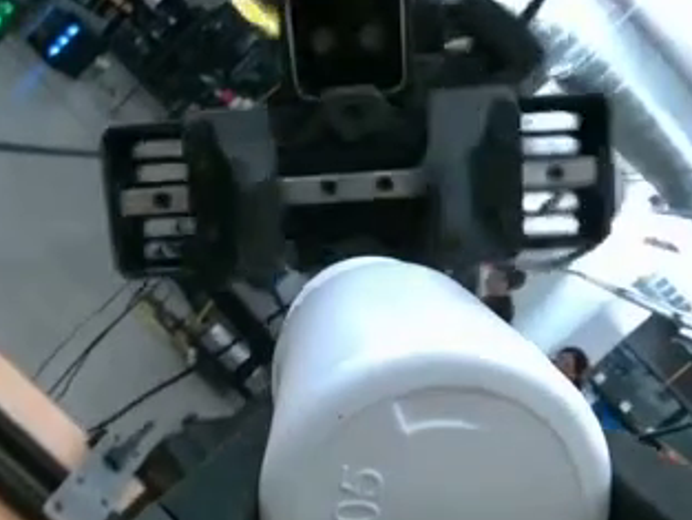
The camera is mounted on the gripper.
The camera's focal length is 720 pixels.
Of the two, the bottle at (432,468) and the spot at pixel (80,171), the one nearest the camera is the bottle at (432,468).
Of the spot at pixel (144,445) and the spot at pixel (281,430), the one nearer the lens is the spot at pixel (281,430).
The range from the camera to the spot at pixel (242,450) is 88mm.
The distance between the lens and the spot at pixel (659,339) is 4397mm.
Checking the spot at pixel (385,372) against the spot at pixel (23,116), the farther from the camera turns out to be the spot at pixel (23,116).
